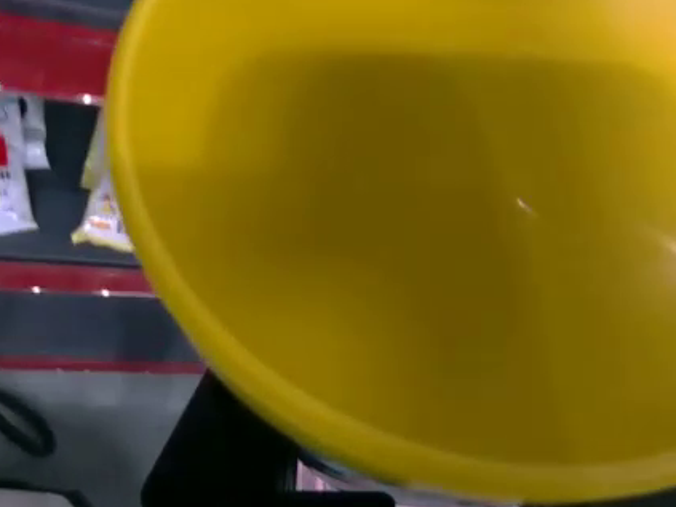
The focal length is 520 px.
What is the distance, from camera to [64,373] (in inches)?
41.80

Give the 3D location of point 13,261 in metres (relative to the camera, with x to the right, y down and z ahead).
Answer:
(-0.382, 0.010, 0.628)

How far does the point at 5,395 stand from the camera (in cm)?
102.8

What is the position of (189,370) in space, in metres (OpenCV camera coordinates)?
(-0.289, 0.228, 1.026)

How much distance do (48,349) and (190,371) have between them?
0.257 metres

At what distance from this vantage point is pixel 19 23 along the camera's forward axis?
27.4 cm

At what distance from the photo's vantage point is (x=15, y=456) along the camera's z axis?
1013 mm

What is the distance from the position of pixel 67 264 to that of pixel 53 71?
40.2cm

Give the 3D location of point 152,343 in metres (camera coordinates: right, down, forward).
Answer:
(-0.356, 0.173, 1.016)

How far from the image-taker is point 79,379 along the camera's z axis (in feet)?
3.481

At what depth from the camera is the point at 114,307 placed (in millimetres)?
1025

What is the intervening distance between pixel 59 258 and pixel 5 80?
1.277 ft

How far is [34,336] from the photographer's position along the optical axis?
97.7 centimetres

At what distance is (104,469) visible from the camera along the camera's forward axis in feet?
3.415

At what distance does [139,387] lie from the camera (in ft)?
3.550
